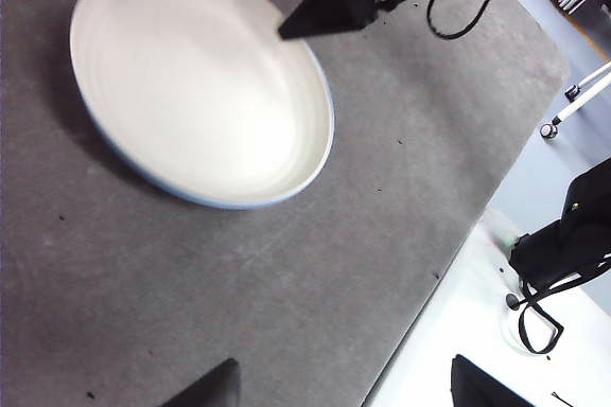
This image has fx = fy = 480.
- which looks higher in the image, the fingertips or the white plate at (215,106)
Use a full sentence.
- The white plate at (215,106) is higher in the image.
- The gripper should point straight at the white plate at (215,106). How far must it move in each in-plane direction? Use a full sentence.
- Pointing the fingers straight at the white plate calls for a shift of 11.7 cm to the left and 4.5 cm up.
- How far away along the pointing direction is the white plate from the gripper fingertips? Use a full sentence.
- The along-axis distance from the fingertips to the white plate works out to 34.1 cm.
